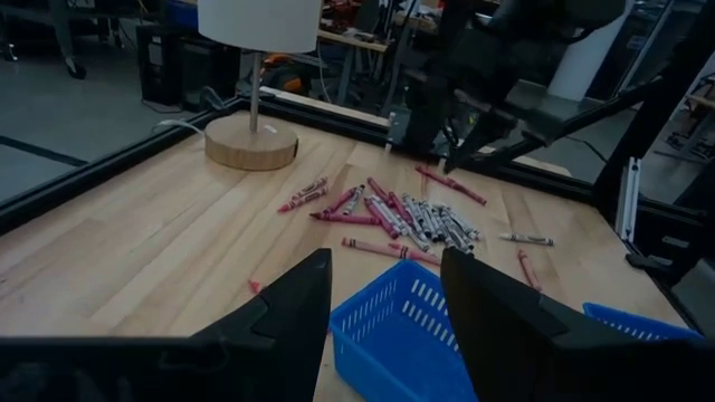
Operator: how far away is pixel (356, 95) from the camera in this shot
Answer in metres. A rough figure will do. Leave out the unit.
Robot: 3.33
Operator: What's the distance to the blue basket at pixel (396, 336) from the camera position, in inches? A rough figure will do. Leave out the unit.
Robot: 13
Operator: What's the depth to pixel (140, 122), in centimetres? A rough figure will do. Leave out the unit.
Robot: 250
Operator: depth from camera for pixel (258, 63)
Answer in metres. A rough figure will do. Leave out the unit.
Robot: 0.51
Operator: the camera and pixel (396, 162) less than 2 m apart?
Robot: yes
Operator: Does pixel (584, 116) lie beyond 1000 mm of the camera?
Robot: no
